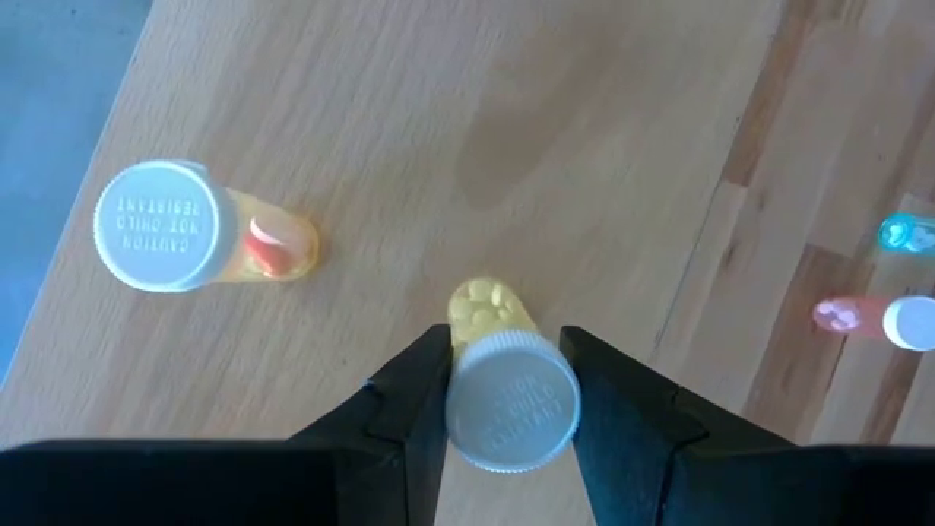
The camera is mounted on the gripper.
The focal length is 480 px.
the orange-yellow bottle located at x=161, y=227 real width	2.3 cm
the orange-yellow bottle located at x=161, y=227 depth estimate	9.1 cm
